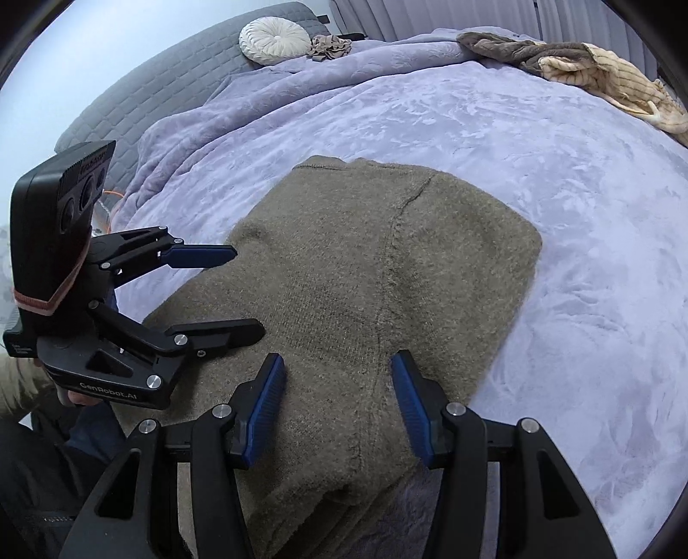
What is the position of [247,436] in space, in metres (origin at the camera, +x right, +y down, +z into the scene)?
(-0.026, 0.042, 0.066)

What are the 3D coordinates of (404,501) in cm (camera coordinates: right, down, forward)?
(3.1, 9.4, 9.0)

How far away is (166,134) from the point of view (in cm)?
56.1

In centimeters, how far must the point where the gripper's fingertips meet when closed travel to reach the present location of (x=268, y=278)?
6.9

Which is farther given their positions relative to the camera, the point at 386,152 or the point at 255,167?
the point at 255,167

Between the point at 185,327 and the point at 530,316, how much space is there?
0.184 metres

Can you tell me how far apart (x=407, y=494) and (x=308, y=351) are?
0.279 feet

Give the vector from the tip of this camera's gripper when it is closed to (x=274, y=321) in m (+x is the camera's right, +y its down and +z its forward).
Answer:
(-0.035, -0.021, 0.012)

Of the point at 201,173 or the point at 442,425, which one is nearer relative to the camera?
the point at 442,425

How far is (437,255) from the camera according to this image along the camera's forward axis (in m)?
0.122

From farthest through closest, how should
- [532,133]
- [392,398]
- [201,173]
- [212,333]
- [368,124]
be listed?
[201,173] > [368,124] > [532,133] > [212,333] > [392,398]

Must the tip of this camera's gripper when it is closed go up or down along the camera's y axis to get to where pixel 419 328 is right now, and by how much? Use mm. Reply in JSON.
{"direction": "up", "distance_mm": 21}

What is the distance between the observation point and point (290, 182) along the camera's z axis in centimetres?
22.4

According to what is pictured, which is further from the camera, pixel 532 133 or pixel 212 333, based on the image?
pixel 532 133

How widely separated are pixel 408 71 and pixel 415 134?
39.3 centimetres

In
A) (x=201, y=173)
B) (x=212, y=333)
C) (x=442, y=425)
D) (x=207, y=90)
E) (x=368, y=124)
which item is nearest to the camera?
(x=442, y=425)

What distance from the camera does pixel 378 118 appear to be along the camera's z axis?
308mm

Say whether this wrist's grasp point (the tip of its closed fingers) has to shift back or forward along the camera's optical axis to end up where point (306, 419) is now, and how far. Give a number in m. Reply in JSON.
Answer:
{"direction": "back", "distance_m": 0.026}

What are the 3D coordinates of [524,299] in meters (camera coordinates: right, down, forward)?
(0.101, 0.003, 0.117)

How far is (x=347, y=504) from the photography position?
83 millimetres

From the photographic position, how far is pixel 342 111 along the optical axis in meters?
0.360

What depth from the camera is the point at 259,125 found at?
1.439 feet

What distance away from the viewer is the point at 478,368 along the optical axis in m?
0.098

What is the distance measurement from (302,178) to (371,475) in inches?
8.80

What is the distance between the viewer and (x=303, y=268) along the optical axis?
0.496 ft

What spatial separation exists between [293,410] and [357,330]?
0.156 ft

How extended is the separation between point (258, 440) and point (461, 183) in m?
0.163
